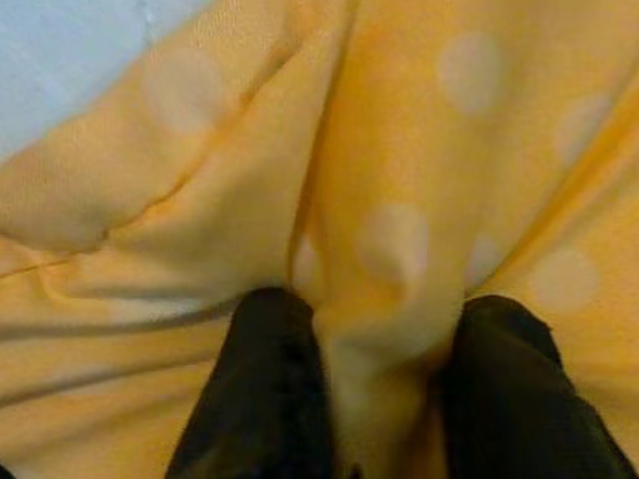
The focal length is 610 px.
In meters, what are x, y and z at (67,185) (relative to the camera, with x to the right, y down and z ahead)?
(-0.035, -0.007, 0.085)

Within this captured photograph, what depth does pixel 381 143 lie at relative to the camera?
0.079m

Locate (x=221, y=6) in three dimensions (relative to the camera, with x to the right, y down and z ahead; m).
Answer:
(-0.015, -0.035, 0.093)

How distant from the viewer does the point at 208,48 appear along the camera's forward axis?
0.298 ft

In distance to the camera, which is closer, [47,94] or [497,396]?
[497,396]

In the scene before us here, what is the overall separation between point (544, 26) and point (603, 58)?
0.042 feet

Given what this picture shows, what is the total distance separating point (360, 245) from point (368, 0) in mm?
34

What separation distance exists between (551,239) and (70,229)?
69mm

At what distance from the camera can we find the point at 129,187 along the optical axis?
85mm

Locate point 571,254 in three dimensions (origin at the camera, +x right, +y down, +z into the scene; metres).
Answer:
(0.037, 0.002, 0.089)

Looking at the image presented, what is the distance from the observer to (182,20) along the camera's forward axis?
9.6cm

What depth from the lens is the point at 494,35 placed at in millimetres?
90

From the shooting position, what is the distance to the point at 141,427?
0.095 m

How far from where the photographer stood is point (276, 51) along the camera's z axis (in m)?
0.088

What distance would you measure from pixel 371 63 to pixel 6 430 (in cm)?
7.7

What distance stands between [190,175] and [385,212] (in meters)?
0.028

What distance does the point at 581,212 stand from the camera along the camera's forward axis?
0.293ft

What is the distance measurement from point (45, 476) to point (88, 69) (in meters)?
0.064

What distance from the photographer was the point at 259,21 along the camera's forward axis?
3.53 inches
